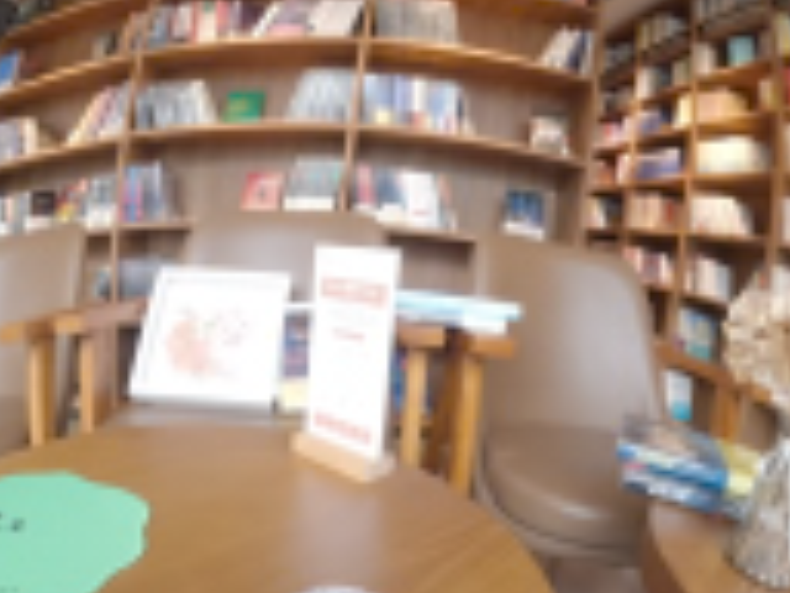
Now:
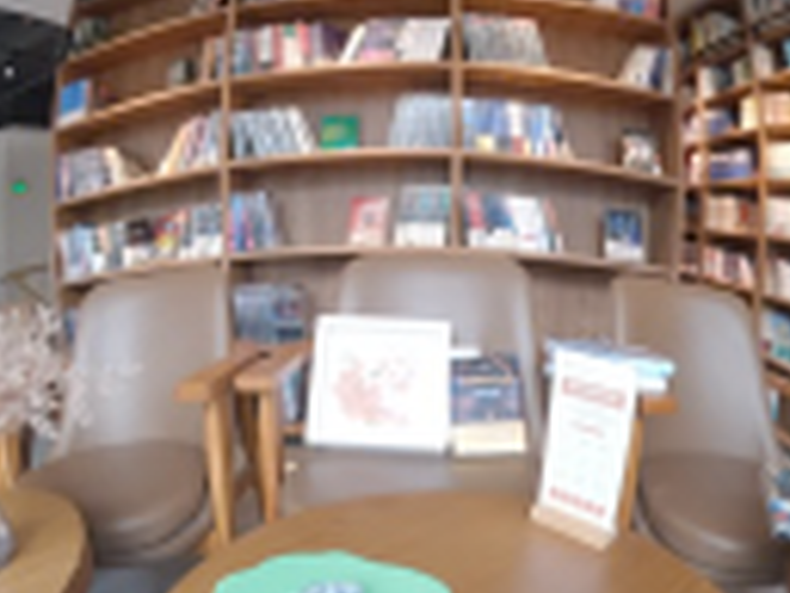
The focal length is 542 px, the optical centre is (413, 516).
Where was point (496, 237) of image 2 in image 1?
[385, 212]
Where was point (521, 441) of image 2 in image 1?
hidden
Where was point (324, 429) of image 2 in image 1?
[150, 381]
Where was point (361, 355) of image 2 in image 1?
[197, 307]
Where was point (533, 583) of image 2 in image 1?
[256, 510]
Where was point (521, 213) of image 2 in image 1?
[413, 188]
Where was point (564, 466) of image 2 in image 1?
[328, 385]
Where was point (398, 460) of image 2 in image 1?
[216, 413]
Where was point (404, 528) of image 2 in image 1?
[146, 454]
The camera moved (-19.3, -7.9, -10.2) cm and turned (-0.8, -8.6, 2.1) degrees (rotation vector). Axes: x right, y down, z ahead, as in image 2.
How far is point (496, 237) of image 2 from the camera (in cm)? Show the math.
In image 1: (385, 212)
Lens distortion: too large to triangulate
Depth ≈ 181.5 cm
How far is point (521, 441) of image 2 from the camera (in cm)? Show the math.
In image 1: hidden, so can't triangulate
Depth ≈ 111.3 cm
